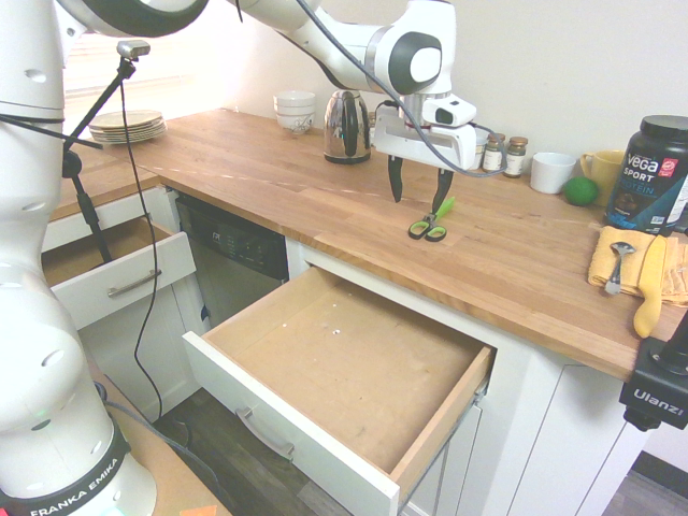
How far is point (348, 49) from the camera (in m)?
0.60
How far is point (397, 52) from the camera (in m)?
0.56
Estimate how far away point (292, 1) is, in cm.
41.6
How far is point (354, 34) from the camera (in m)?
0.60
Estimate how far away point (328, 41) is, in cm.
60.5
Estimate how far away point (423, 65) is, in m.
0.58
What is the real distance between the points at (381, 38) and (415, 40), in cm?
4.8
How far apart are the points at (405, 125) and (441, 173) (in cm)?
10.4
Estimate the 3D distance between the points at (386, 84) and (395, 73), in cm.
2.1
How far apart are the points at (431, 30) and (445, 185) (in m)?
0.25
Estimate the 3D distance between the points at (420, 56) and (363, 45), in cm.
8.3
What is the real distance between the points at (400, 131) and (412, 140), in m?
0.03
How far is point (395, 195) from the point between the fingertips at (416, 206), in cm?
4.9
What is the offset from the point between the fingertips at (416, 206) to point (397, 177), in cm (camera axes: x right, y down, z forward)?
-4.0, -5.5, -1.2
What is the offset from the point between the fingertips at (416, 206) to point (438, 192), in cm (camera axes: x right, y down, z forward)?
2.8, -1.8, -6.1
